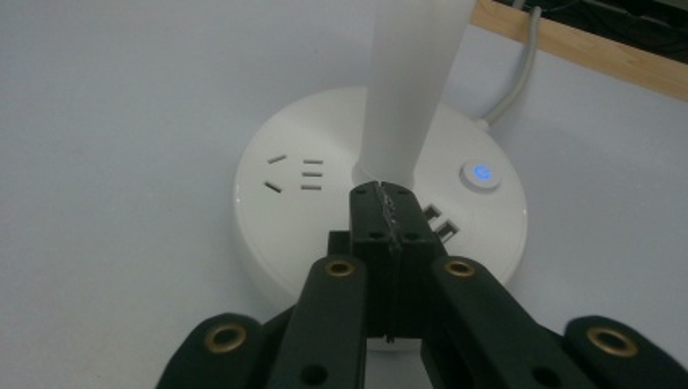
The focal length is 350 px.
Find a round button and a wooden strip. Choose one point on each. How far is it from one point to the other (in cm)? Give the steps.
Round button: at (479, 174), depth: about 14.3 cm
Wooden strip: at (628, 64), depth: about 29.9 cm
Gap in the image plane: about 21.5 cm
Depth gap = 29.9 - 14.3 = 15.6 cm
Distance = sqrt(gap in the image plane^2 + depth gap^2) = sqrt(21.5^2 + 15.6^2) = 26.6 cm
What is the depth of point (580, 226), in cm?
17.1
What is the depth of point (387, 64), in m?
0.09
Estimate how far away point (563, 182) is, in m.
0.19
